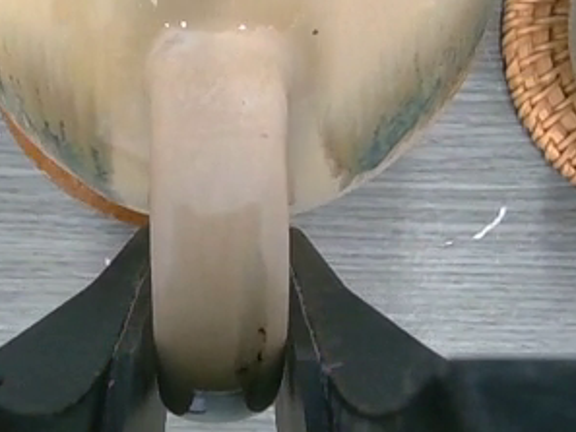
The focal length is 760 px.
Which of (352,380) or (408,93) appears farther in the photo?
(408,93)

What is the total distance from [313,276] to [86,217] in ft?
0.363

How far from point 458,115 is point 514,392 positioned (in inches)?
7.37

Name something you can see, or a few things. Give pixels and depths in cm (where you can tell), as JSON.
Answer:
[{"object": "brown coaster", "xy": [59, 173]}, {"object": "woven coaster", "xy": [553, 95], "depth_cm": 21.0}]

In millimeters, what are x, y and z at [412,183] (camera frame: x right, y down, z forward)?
(34, -9, 215)

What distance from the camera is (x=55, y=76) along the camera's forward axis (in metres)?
0.106

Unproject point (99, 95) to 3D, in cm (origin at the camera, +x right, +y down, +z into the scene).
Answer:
(-2.7, -1.7, 10.5)

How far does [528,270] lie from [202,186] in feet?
0.482

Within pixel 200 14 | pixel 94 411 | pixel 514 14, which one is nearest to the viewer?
pixel 94 411

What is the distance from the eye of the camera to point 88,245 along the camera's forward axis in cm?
20.8

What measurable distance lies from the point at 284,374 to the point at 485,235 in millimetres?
124

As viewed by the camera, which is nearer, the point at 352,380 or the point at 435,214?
the point at 352,380

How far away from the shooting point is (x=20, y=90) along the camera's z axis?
11.3 cm

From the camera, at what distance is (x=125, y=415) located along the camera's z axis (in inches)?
3.31

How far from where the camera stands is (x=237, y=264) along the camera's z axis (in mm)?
99

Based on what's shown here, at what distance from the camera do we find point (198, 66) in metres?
0.095

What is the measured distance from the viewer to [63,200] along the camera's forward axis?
206 millimetres

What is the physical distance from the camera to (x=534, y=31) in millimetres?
208
